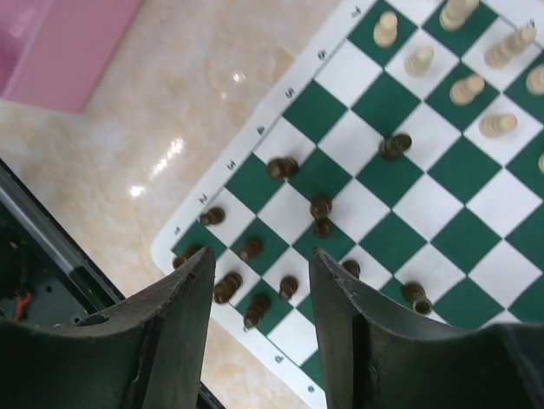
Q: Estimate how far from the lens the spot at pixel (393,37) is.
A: 0.240 m or so.
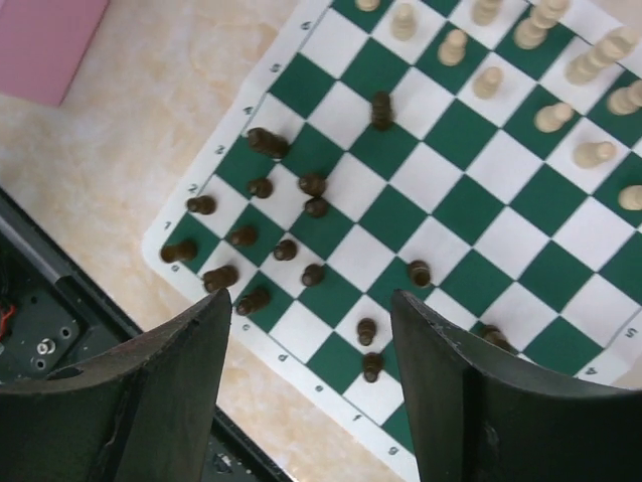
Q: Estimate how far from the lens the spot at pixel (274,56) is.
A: 0.290 m or so.
